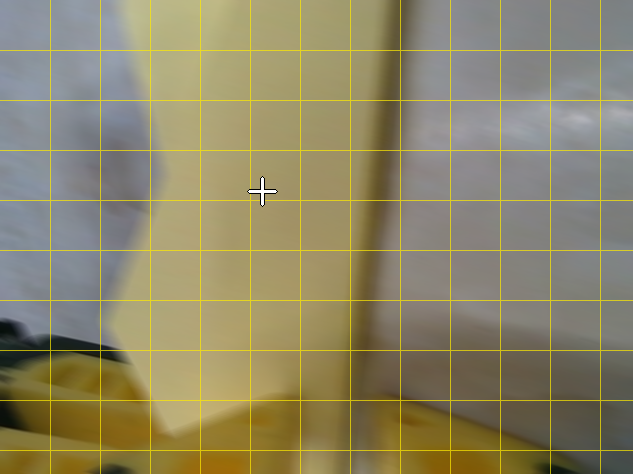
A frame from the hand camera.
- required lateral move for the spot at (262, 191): left
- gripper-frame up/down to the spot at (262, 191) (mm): up: 43
